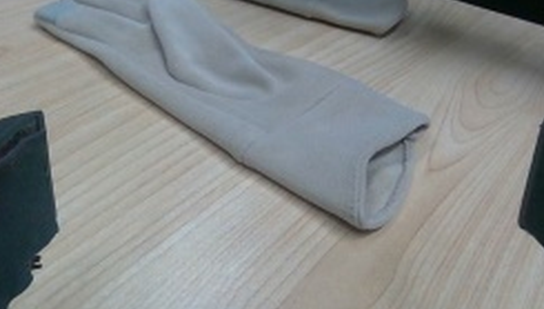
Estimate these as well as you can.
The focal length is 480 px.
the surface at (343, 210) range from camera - 18.6 cm
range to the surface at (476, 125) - 25.2 cm
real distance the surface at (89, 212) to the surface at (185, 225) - 3.5 cm
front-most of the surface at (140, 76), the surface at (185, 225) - The surface at (185, 225)
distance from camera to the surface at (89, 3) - 30.2 cm
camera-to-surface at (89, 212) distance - 17.5 cm
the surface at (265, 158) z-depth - 20.6 cm
